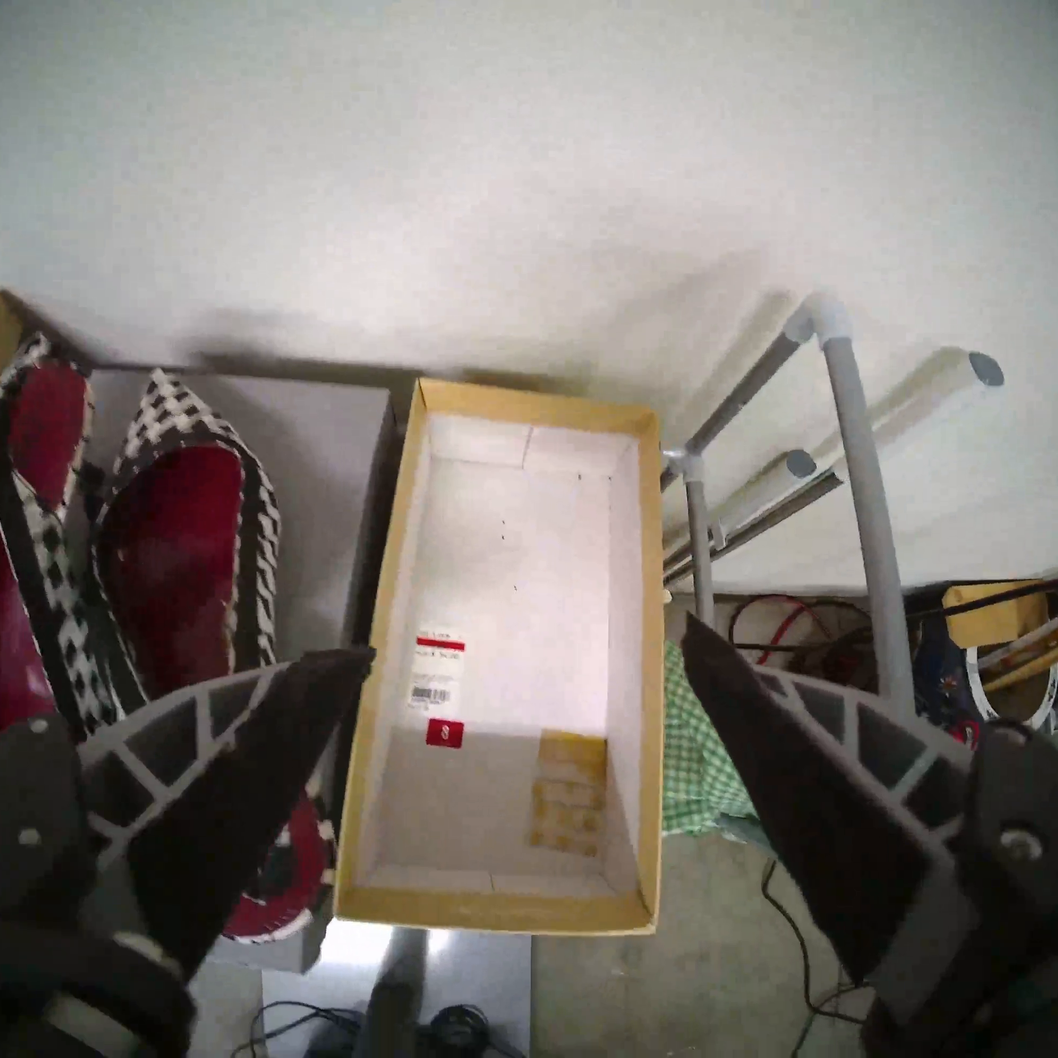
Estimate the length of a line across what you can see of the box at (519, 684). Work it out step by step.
Physical size ≈ 27.8 cm
Opposite edges: (493, 929), (550, 396)
Apparent size = √((550 − 493)² + (929 − 396)²) = 536 px
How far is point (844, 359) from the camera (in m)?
0.218
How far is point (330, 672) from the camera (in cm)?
9.8
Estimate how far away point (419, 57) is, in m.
0.174
